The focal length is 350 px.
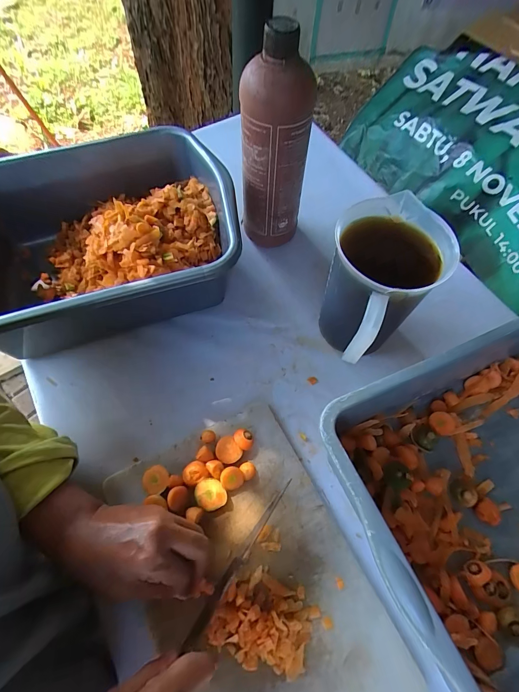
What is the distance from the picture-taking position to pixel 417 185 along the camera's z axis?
0.720 metres

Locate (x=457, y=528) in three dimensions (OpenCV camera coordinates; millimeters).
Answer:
(199, 183, 347)

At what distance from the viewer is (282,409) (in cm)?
40.9

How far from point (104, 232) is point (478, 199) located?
0.657 meters

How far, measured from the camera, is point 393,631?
305mm

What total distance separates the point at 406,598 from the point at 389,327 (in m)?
0.263

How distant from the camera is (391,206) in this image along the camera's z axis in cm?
36.6

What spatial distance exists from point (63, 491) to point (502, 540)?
1.377 feet

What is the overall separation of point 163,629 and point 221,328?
0.317 m

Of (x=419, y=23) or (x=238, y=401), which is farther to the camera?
(x=419, y=23)

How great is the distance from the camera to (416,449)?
37.8cm

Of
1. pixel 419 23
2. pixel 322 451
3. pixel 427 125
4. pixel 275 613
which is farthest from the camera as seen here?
pixel 419 23

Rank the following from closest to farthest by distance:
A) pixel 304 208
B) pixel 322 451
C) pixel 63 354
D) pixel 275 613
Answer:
pixel 275 613, pixel 322 451, pixel 63 354, pixel 304 208

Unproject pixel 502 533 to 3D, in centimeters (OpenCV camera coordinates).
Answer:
(24.4, 18.8, 34.7)

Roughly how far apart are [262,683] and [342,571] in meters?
0.109

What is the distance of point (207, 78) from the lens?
1048 mm

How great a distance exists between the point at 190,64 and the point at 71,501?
49.39 inches

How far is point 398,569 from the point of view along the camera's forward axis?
0.242 metres

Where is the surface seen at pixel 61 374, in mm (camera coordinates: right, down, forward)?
(-243, 35, 424)

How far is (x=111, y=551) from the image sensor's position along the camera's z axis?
0.269 m

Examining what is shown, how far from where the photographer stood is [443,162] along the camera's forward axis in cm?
68.9
